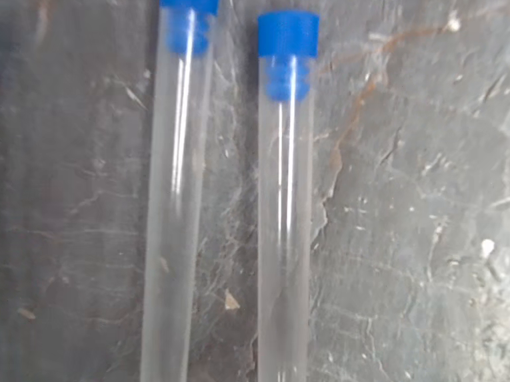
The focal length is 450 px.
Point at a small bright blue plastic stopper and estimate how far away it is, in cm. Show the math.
Pixel: (288, 28)
Edges: (259, 56), (316, 56)
Size in the image = 316 - 259 = 57 px
True size ≈ 1.5 cm
Distance from the camera = focal length · true size / size in the image = 450 · 1.5 / 57 = 11.8 cm
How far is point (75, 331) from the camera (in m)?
0.15
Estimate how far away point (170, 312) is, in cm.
14.1
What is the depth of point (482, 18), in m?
0.12
